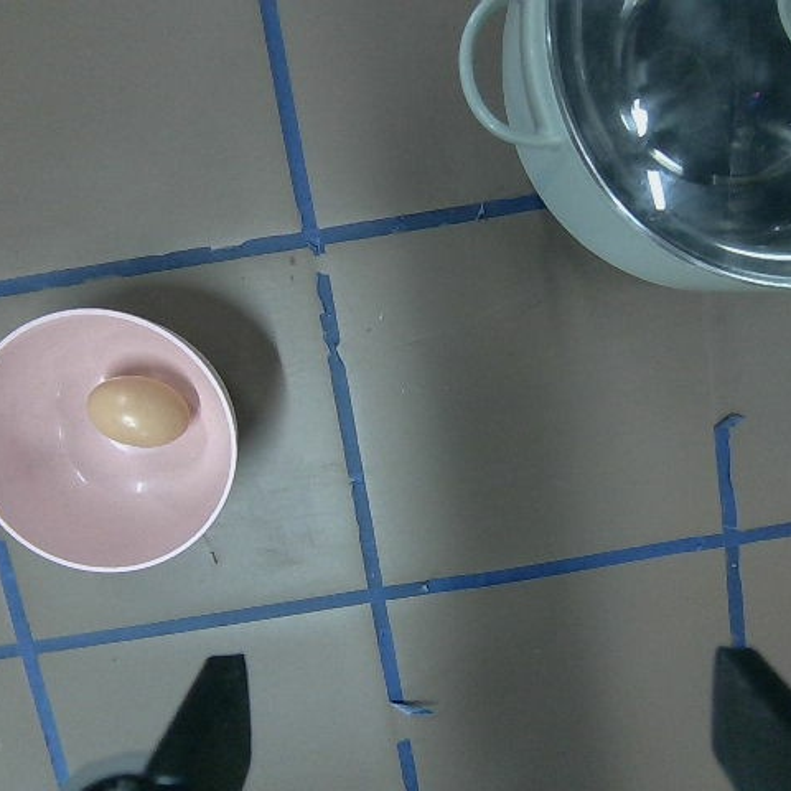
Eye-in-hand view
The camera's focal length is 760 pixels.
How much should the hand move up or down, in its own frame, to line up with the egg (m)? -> Up 0.019 metres.
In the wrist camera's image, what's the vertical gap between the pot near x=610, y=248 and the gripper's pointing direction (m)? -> Up 0.108 metres.
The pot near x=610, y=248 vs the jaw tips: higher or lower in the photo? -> Higher.
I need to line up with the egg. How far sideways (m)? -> Left 0.176 metres.
